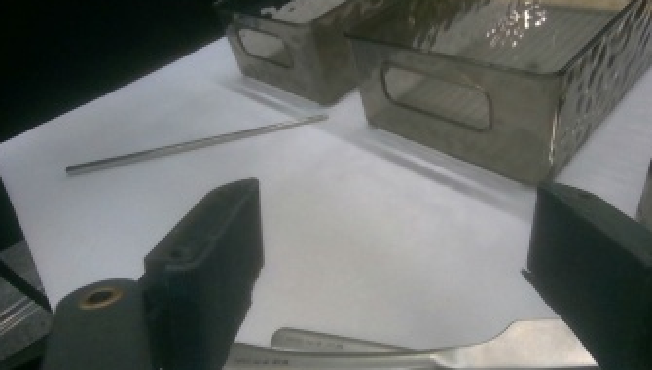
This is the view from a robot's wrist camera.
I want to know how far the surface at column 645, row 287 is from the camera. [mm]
63 millimeters.
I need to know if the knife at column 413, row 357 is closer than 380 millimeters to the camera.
Yes.
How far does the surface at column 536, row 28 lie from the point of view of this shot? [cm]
38.8 centimeters.
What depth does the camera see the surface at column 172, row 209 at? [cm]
32.2 centimeters.
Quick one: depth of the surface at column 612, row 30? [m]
0.219 meters.
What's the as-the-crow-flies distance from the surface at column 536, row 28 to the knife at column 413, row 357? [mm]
346 millimeters.
